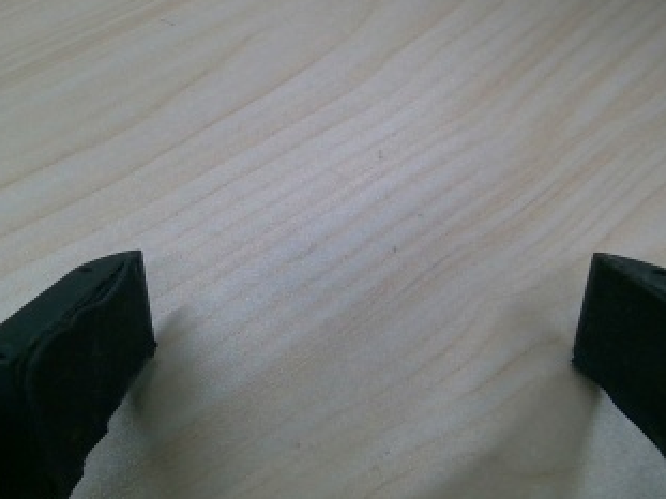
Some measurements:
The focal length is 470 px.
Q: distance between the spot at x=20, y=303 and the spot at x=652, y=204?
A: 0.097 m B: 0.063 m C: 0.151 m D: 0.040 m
C
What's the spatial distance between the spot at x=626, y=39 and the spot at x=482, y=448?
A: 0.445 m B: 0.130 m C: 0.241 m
B
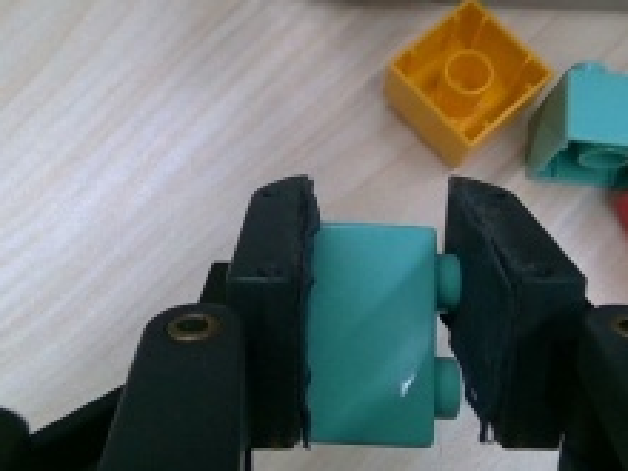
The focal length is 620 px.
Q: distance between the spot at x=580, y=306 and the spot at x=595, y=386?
0.012 m
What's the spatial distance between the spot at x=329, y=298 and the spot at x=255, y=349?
0.019 m
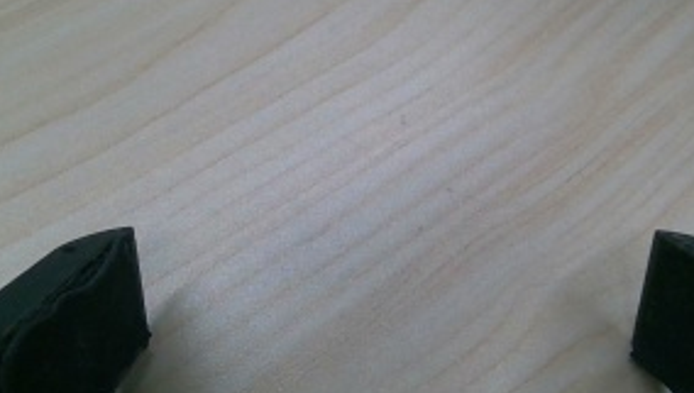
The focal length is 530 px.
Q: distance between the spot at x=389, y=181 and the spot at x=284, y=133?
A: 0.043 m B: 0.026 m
B
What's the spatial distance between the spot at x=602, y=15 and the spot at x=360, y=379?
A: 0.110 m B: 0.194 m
A
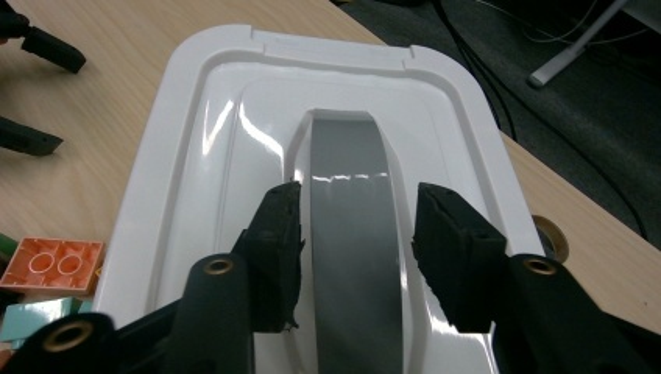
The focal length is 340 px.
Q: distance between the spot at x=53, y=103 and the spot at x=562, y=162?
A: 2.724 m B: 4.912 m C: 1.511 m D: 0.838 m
C
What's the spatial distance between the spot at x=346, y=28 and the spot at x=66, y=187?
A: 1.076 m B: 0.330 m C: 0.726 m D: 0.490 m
B
